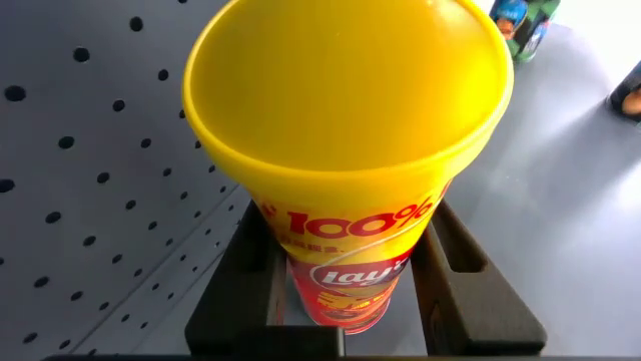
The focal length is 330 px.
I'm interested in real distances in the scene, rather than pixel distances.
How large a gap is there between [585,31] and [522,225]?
0.35 meters

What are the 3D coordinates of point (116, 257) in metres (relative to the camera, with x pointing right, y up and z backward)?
(-0.138, -0.048, -0.217)

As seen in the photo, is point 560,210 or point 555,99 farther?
point 555,99

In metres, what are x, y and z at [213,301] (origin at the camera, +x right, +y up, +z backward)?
(-0.024, -0.026, -0.073)

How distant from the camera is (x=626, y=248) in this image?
0.27m

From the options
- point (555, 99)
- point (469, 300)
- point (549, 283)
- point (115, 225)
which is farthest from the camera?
point (555, 99)

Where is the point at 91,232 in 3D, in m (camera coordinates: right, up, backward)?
(-0.135, -0.027, -0.190)

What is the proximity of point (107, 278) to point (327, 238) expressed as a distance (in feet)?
0.69

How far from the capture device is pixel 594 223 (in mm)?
281

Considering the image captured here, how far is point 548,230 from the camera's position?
0.917ft

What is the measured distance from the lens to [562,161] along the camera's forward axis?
12.67 inches

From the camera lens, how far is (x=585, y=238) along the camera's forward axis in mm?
273

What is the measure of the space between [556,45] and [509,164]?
0.23 m

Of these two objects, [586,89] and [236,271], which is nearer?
[236,271]

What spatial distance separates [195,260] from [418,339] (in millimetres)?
186

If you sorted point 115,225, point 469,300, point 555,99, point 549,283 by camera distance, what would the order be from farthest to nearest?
point 555,99 → point 549,283 → point 115,225 → point 469,300

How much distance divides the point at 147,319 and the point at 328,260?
24.1 centimetres

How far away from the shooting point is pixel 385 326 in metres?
0.24

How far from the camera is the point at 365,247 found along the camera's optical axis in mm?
74

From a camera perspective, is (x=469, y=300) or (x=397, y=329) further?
(x=397, y=329)

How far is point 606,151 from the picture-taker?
325mm

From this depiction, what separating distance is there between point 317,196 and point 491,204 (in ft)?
0.94

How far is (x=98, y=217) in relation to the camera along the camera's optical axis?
0.19 meters
